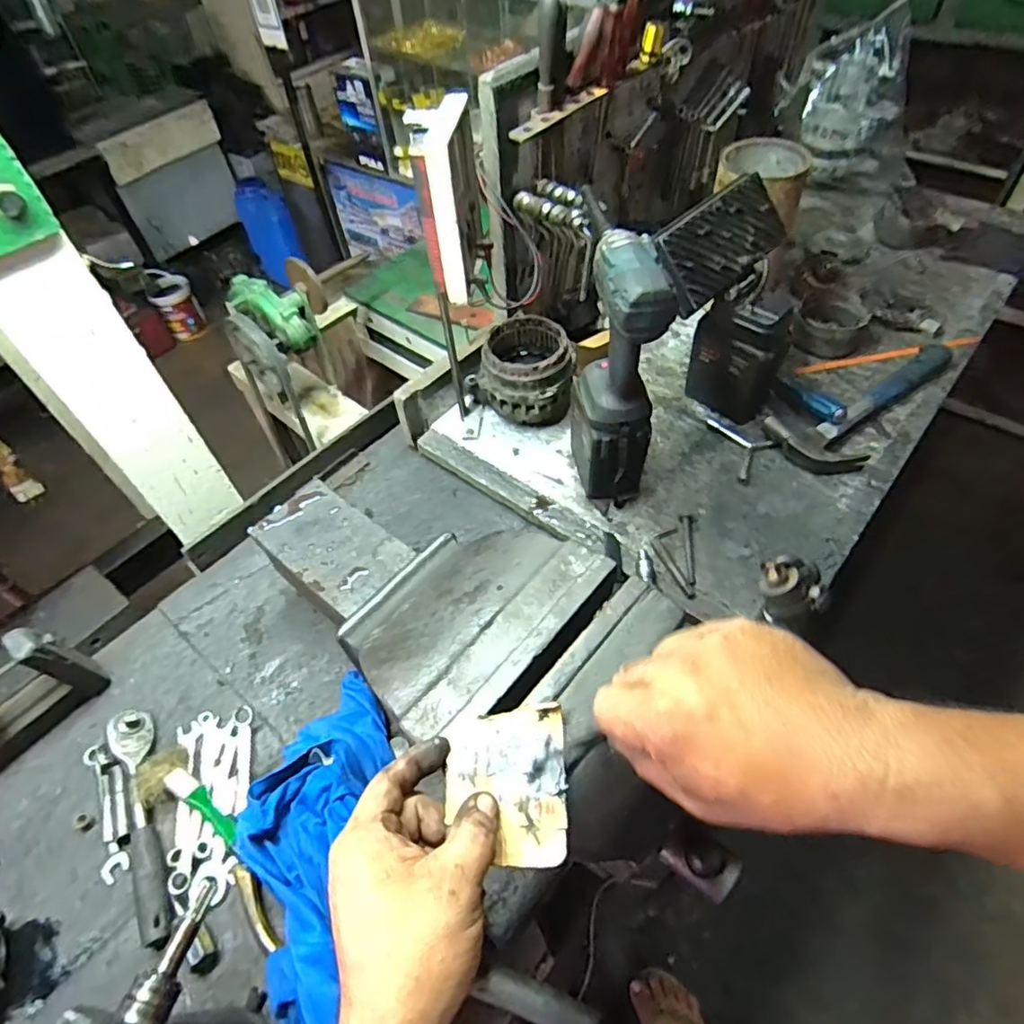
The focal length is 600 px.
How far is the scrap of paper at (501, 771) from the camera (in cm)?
38.1
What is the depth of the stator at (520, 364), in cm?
90.3
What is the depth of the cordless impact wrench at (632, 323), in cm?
71.5
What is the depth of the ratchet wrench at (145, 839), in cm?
63.1
